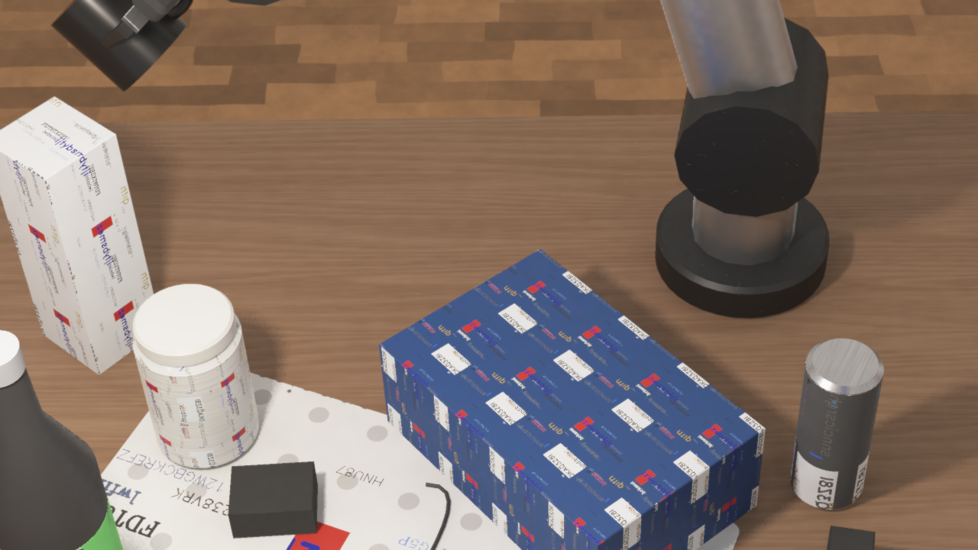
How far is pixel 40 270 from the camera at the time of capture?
1.36m

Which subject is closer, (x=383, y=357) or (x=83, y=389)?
(x=383, y=357)

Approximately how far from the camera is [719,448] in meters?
1.21

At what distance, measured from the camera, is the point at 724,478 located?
1223 millimetres

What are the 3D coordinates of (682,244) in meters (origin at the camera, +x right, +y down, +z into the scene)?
(0.159, -0.025, 1.436)

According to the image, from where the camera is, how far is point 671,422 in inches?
48.34

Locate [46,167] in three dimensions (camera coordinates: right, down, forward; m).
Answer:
(-0.321, -0.078, 1.264)

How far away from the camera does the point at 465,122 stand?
161.4cm

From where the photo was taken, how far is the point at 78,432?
1.36m

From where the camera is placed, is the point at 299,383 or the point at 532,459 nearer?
the point at 532,459

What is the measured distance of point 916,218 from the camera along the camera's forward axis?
4.919 ft

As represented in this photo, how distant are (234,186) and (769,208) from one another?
49.3 centimetres

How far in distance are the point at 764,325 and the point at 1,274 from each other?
2.113 ft

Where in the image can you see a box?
(569,418)

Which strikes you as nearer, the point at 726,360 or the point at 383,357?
the point at 383,357

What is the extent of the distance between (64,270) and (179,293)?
107 mm

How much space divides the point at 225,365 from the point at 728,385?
394mm

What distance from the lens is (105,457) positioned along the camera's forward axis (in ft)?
4.39
